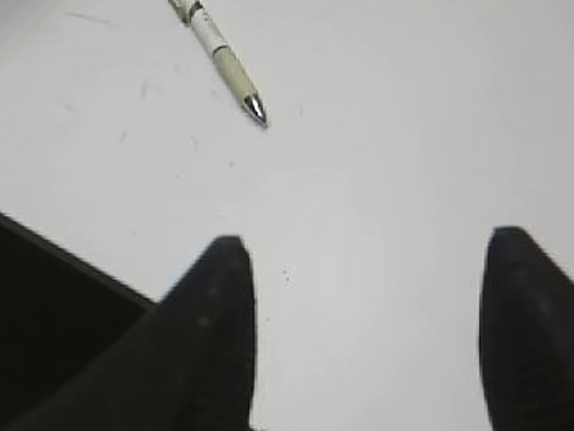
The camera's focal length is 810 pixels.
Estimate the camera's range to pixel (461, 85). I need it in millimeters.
434 mm
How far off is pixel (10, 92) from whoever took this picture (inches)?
18 in
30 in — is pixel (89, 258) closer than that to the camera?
Yes
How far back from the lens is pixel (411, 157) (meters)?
0.41 m
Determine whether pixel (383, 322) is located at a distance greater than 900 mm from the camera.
No
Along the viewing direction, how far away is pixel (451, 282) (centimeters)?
37 cm
